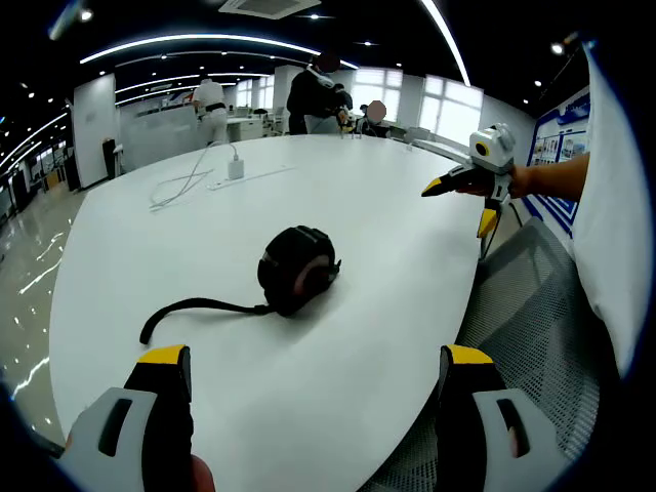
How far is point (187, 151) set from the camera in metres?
0.888

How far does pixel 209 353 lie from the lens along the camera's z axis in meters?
0.179

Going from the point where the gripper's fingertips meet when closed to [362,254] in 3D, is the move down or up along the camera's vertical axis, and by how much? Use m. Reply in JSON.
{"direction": "up", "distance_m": 0.050}

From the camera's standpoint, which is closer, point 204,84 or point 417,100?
point 204,84

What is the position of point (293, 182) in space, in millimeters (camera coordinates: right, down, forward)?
(-75, -176, 552)

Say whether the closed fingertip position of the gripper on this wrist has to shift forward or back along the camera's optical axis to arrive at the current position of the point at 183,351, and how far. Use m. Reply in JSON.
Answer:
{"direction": "back", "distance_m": 0.033}

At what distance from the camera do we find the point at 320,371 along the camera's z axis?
0.600 feet

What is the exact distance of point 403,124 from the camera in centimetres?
481.8

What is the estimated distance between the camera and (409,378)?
0.179m

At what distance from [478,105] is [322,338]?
6055 millimetres

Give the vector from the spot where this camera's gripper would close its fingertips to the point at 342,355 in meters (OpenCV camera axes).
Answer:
(0.017, 0.048, 0.084)

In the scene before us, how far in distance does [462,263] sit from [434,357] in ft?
0.719

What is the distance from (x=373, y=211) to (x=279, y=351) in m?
0.360

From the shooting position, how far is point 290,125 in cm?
143.9

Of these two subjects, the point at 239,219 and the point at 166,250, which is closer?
the point at 166,250

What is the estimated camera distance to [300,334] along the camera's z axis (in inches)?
8.44

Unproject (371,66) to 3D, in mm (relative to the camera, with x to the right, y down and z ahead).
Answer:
(1404, -5202, 4391)

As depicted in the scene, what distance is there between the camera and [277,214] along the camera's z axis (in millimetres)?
408

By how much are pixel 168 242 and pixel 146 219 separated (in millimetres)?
138

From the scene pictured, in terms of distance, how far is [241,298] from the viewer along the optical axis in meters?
0.242

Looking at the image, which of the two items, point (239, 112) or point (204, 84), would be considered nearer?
point (204, 84)

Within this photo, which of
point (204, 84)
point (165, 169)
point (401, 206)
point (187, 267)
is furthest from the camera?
point (204, 84)

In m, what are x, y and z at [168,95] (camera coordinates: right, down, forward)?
(-4.296, -4.302, 3.728)

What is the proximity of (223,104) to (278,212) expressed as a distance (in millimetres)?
2585

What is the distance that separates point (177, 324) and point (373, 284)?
0.829 ft

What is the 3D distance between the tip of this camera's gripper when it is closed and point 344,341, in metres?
0.106

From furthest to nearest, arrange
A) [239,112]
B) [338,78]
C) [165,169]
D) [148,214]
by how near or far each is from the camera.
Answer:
[338,78], [239,112], [165,169], [148,214]
